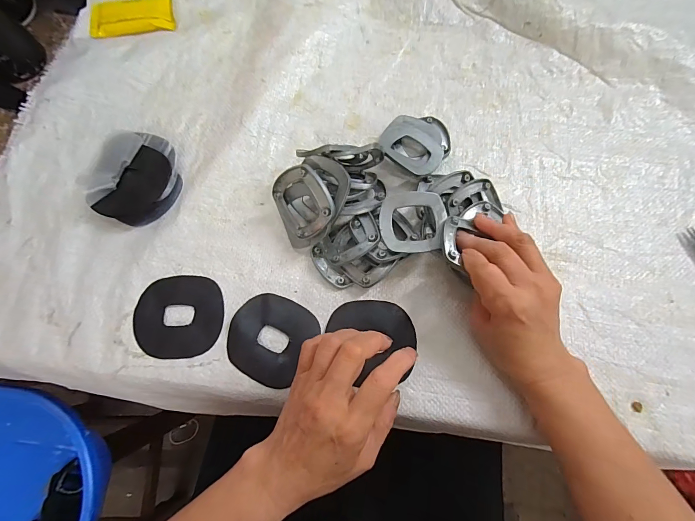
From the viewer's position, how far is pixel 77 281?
1.066 feet

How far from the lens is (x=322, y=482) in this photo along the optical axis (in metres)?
0.228

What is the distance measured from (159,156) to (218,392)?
0.818 ft

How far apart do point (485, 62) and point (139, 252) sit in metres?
0.440

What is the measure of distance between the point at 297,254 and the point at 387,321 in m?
0.110

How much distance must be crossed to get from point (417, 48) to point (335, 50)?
9.8 centimetres

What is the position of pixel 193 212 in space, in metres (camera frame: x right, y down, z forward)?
(-0.159, -0.049, 0.345)

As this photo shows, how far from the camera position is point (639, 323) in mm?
319

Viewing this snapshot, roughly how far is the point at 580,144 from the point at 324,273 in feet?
1.024

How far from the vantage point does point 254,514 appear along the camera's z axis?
22.8 cm

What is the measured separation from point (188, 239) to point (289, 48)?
9.68 inches

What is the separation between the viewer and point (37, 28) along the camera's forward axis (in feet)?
1.394

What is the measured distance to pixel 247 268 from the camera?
331 millimetres

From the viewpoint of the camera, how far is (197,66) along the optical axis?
40.7 centimetres

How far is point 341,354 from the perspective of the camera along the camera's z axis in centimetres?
23.6

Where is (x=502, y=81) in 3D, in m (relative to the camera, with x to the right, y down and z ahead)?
(0.178, -0.206, 0.400)

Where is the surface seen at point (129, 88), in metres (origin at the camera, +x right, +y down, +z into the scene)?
(-0.255, -0.201, 0.392)

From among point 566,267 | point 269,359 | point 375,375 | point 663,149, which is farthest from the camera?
point 663,149

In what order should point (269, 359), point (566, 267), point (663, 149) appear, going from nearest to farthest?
point (269, 359) < point (566, 267) < point (663, 149)

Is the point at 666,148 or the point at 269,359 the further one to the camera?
the point at 666,148

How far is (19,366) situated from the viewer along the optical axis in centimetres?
30.1

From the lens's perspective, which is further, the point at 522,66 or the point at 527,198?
the point at 522,66

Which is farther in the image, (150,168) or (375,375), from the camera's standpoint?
(150,168)
